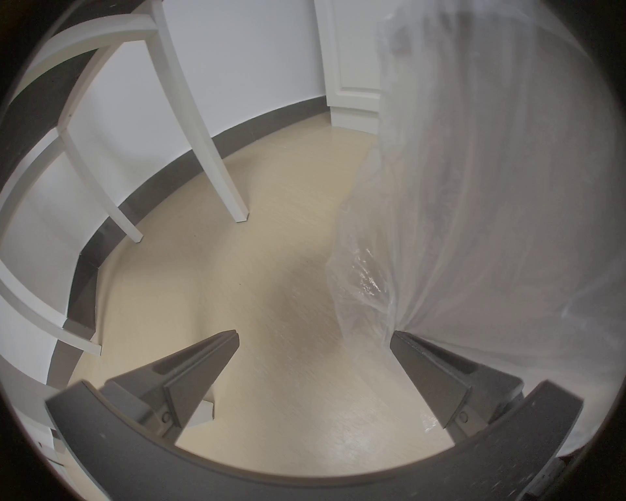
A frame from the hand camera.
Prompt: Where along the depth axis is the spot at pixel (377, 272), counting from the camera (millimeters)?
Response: Approximately 232mm

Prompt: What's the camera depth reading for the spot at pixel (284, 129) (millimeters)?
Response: Approximately 659mm

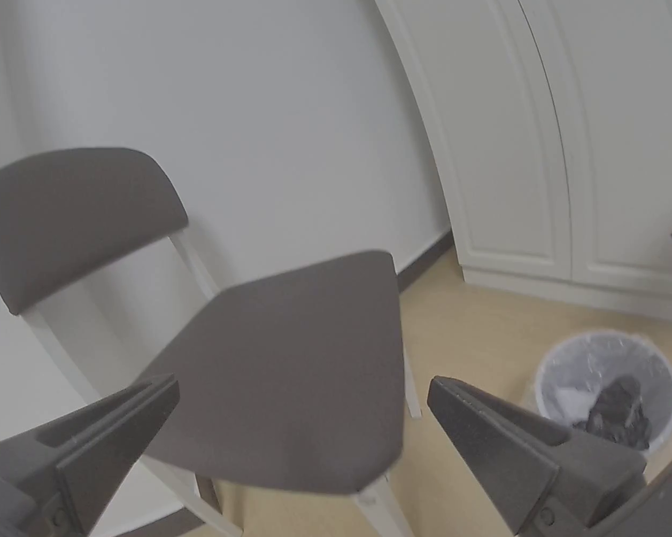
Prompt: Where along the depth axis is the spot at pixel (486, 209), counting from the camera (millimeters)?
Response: Approximately 810mm

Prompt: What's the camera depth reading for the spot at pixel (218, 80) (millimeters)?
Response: Approximately 616mm

